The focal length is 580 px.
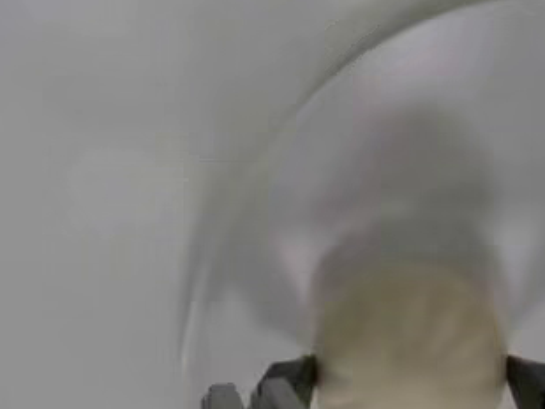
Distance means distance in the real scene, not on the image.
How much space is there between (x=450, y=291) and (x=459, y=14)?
0.361 ft

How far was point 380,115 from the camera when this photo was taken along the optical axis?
22.6 centimetres

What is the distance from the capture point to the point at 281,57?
25.1 cm

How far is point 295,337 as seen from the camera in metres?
0.236

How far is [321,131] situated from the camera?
0.741 feet

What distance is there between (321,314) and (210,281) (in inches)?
1.93

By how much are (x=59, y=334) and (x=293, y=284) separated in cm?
10.1

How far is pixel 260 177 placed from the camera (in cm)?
22.6

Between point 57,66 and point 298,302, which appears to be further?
point 57,66

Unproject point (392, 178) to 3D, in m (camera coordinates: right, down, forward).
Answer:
(0.049, -0.010, 0.231)

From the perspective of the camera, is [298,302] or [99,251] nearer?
[298,302]

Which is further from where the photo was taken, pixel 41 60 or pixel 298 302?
pixel 41 60

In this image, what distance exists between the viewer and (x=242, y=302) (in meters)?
0.231

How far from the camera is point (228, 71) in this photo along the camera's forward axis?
254 millimetres

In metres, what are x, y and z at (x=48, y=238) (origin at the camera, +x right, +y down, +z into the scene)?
(-0.090, 0.015, 0.260)

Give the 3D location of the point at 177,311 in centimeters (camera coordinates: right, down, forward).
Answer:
(-3.9, 4.5, 25.3)

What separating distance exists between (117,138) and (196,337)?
9.0 cm

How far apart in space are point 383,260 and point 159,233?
3.71 inches

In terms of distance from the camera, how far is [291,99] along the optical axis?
250 mm

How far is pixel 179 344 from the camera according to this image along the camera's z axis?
252 millimetres

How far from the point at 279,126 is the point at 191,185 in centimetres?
4.5
